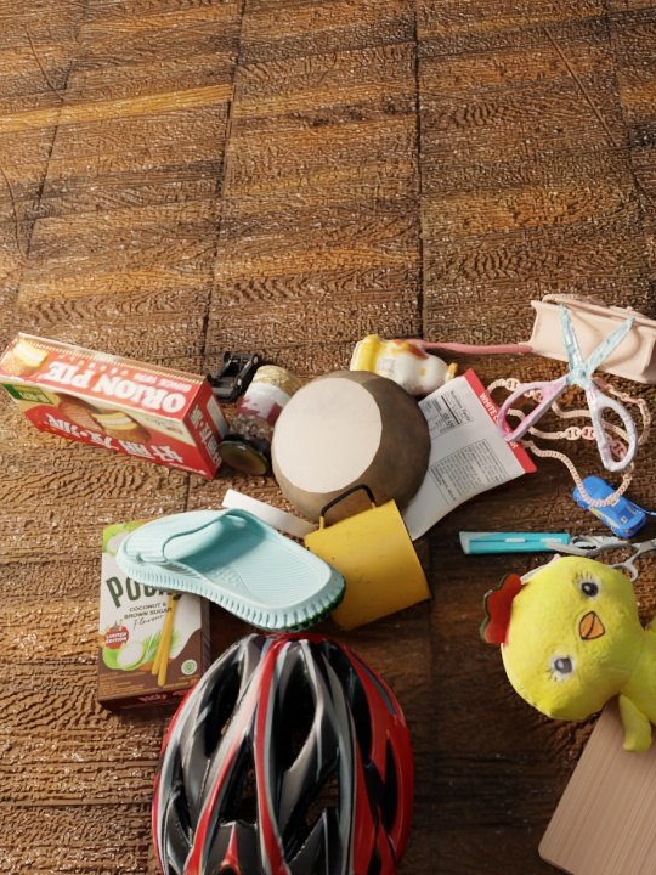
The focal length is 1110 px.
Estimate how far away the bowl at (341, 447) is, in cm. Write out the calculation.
Opposite edges: (270, 446), (431, 446)
True size parallel to the image plane ≈ 15.7 cm
Apparent size = 431 − 270 = 161 px
Depth = focal length × true size / apparent size = 1110 × 15.7 / 161 = 108.2 cm
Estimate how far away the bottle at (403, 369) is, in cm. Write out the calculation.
Opposite edges: (357, 342), (449, 381)
True size parallel to the image plane ≈ 10.4 cm
Apparent size = √((449 − 357)² + (381 − 342)²) = 100 px
Depth = focal length × true size / apparent size = 1110 × 10.4 / 100 = 115.4 cm
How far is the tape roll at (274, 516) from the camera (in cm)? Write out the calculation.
Opposite edges: (224, 495), (311, 532)
True size parallel to the image plane ≈ 9.2 cm
Apparent size = √((311 − 224)² + (532 − 495)²) = 95 px
Depth = focal length × true size / apparent size = 1110 × 9.2 / 95 = 107.5 cm
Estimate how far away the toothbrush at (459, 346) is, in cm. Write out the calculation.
Opposite edges: (410, 344), (532, 348)
True size parallel to the image plane ≈ 12.5 cm
Apparent size = √((532 − 410)² + (348 − 344)²) = 122 px
Depth = focal length × true size / apparent size = 1110 × 12.5 / 122 = 113.7 cm
